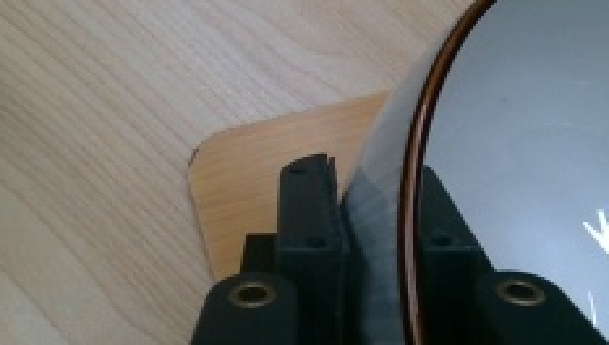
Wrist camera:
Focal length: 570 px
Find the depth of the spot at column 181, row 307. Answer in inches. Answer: Roughly 5.7 inches.
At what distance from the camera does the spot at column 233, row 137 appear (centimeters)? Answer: About 16.2 centimeters.
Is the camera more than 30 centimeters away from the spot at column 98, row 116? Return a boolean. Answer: false
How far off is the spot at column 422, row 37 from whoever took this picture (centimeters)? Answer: I'd estimate 18.6 centimeters.
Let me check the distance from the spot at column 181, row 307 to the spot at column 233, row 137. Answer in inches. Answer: Around 1.9 inches.
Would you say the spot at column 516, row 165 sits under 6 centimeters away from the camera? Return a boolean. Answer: false
